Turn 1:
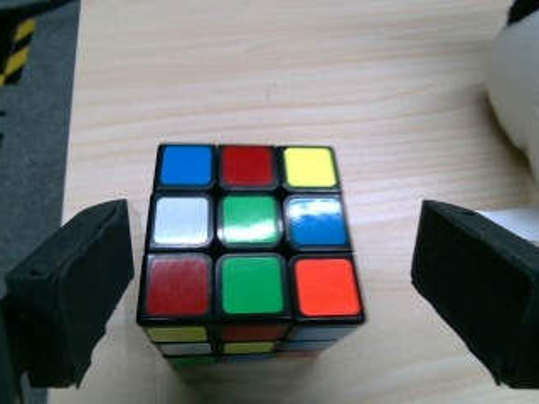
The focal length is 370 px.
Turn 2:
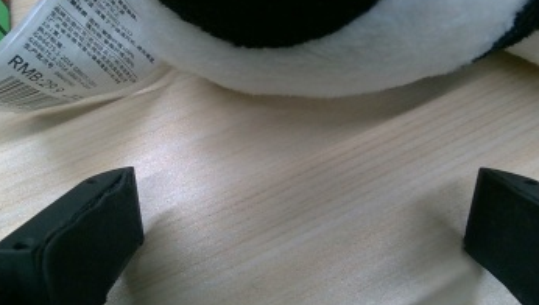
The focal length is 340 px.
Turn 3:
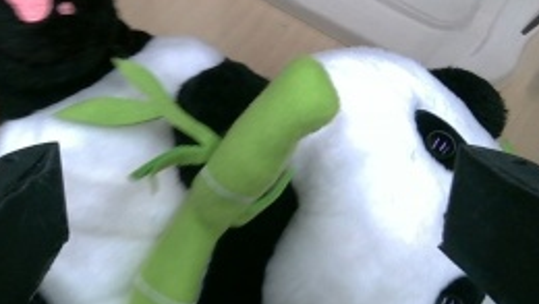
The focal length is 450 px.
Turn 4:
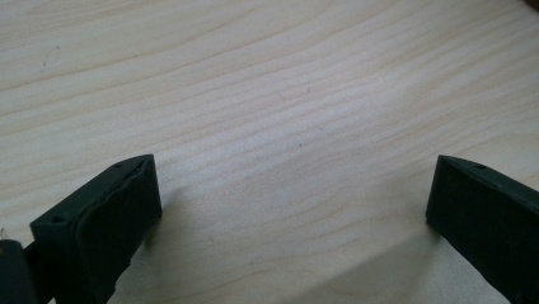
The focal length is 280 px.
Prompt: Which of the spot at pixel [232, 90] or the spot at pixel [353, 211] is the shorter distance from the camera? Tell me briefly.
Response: Should be the spot at pixel [353, 211].

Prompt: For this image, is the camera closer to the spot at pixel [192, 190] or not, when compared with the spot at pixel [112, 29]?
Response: yes

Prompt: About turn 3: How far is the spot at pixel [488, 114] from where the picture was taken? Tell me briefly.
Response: Looks like 7.5 inches.

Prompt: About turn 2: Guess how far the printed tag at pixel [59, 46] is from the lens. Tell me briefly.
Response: 3.6 inches or so.

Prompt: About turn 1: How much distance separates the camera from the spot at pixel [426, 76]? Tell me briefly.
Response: The camera is 9.2 inches from the spot at pixel [426, 76].

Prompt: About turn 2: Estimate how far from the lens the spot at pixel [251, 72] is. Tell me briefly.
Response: About 3.0 inches from the camera.

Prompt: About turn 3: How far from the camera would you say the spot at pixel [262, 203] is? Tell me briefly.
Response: The camera is 5.2 inches from the spot at pixel [262, 203].

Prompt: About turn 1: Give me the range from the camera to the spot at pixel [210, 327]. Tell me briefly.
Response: Somewhere near 3.4 inches.

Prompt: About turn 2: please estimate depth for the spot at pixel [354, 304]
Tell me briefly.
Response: Looks like 3.5 inches.

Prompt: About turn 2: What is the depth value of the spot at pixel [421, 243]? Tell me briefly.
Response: Estimated at 3.7 inches.

